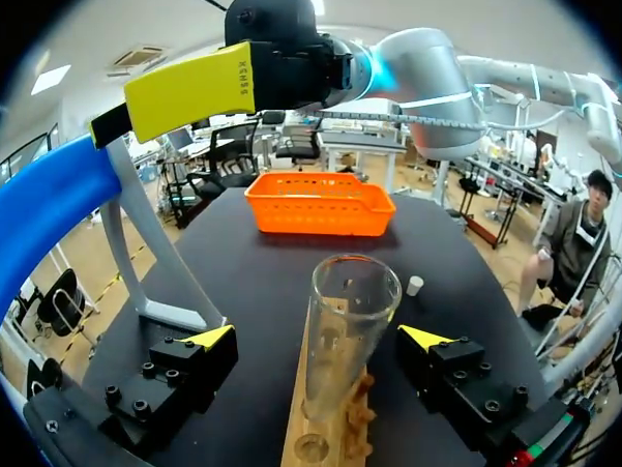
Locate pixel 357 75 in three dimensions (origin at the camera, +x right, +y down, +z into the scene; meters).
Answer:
(0.048, -0.169, 0.185)

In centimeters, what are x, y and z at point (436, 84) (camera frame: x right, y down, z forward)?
(13.7, -17.0, 17.3)

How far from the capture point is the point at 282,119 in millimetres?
2182

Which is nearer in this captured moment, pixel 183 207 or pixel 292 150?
pixel 183 207

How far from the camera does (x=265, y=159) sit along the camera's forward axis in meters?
2.31

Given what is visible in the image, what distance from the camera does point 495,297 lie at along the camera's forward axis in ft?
0.94

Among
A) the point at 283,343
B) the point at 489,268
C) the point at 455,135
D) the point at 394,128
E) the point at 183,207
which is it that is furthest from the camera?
the point at 394,128

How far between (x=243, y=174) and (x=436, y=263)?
5.310 ft

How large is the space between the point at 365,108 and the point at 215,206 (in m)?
4.95

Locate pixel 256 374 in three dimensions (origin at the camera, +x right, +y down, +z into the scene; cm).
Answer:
(-6.4, 16.1, 21.0)

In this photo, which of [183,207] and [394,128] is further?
[394,128]

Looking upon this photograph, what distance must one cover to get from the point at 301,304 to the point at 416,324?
0.17m

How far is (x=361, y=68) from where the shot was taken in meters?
0.19

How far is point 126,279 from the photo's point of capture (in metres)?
0.21

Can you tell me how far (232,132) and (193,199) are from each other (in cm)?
118.6

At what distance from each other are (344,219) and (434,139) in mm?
233

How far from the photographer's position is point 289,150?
2487 mm

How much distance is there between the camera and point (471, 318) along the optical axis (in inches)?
10.22

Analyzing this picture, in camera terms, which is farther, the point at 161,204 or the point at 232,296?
the point at 161,204

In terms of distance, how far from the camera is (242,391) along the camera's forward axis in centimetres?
18.9

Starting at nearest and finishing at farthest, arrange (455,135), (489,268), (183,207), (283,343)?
(455,135), (283,343), (489,268), (183,207)

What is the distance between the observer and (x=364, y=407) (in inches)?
6.43

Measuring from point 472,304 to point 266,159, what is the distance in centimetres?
235.9
